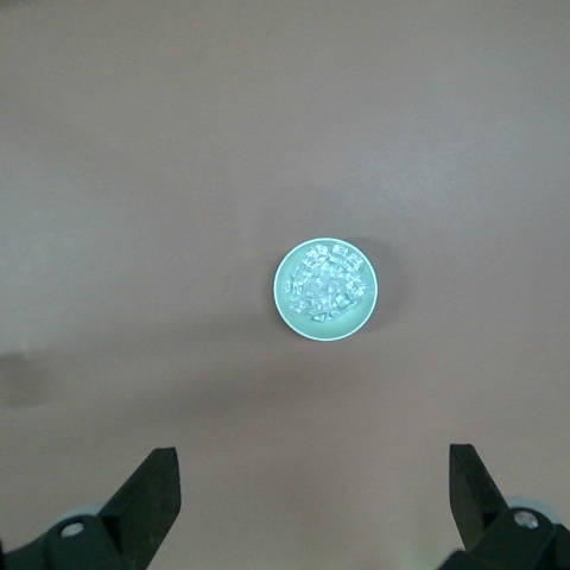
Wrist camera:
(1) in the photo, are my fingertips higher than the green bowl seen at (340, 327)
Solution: No.
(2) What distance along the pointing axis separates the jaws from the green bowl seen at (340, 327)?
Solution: Around 17.5 in forward.
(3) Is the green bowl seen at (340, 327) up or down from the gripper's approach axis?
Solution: Shift down.
